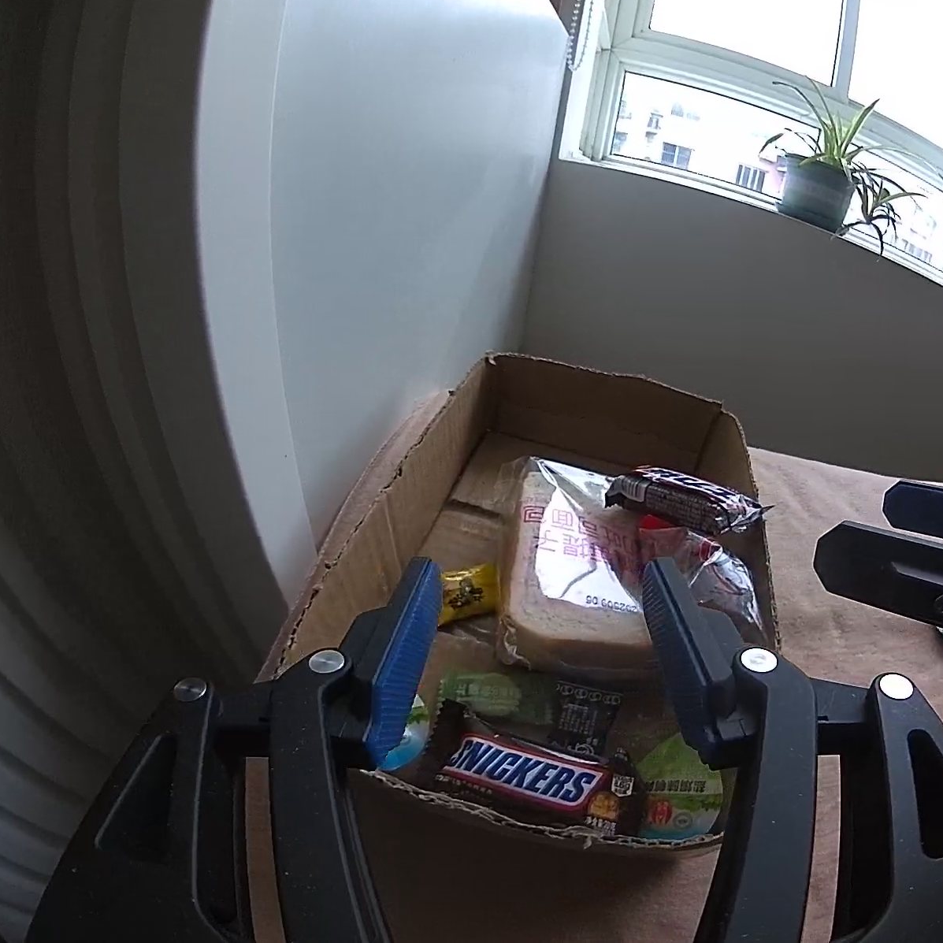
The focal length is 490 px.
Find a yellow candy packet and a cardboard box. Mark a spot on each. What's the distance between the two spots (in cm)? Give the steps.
Yellow candy packet: at (470, 592), depth: about 22.1 cm
Cardboard box: at (431, 496), depth: about 25.7 cm
Difference across the image: about 4.9 cm
Depth difference = 25.7 - 22.1 = 3.6 cm
Straight-line distance = sqrt(difference across the image^2 + depth difference^2) = sqrt(4.9^2 + 3.6^2) = 6.1 cm
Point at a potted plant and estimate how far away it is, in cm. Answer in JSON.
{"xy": [825, 180], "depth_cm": 62.4}
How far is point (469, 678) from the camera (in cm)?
18.8
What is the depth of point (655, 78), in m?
1.11
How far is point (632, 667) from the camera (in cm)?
18.0
